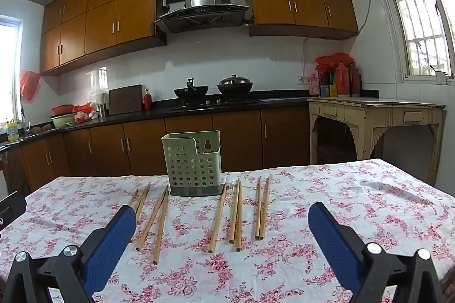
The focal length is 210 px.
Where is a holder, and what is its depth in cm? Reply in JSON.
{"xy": [193, 168], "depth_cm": 46.1}
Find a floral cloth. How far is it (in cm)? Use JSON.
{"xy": [256, 291], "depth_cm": 20.6}
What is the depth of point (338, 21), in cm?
153.2
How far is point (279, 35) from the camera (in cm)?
191.7
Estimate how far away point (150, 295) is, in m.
0.202
